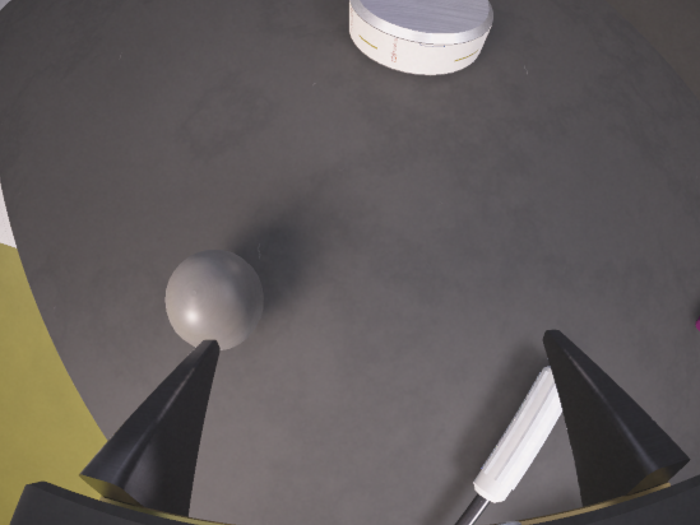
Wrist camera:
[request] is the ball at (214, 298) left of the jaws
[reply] yes
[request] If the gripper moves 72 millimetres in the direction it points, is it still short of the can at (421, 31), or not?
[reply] yes
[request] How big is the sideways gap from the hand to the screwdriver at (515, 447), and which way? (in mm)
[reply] For the screwdriver at (515, 447): 62 millimetres right.
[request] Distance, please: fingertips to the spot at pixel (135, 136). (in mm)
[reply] 196 millimetres in a straight line.
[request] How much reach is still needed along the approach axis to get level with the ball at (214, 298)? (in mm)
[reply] 26 millimetres in the pointing direction.
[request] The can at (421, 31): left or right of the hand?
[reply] From what I can see, right.
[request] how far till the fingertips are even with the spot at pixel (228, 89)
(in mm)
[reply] Still 144 millimetres.
